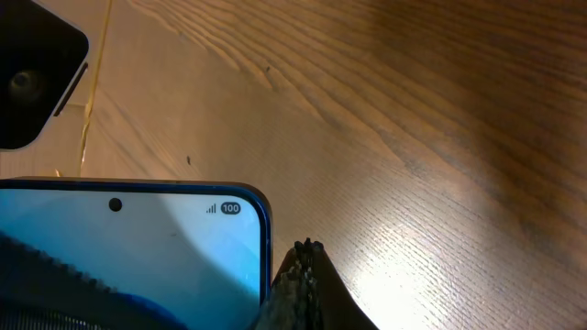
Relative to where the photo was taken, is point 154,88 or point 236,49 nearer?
point 236,49

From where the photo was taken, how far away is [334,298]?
0.063m

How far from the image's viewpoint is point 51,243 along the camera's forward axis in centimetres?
8.4

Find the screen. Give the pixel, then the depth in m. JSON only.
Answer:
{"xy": [138, 247], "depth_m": 0.083}

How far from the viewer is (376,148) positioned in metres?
0.245

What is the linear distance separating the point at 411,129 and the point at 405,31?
0.076m

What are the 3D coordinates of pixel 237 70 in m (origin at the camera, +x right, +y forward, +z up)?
(-0.064, 0.355, 0.111)

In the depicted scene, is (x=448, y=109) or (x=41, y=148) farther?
(x=41, y=148)

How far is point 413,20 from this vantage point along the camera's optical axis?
0.736ft

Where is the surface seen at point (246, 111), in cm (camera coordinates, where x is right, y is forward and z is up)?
(-5.2, 34.5, 6.0)

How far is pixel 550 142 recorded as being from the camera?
0.175 meters

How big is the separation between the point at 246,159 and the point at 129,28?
0.404 m

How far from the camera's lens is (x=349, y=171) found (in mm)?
260

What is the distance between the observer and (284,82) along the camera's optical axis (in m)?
0.307

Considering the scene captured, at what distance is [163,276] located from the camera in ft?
0.272

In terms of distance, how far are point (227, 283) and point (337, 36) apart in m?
0.243

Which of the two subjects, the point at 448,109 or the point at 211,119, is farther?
the point at 211,119
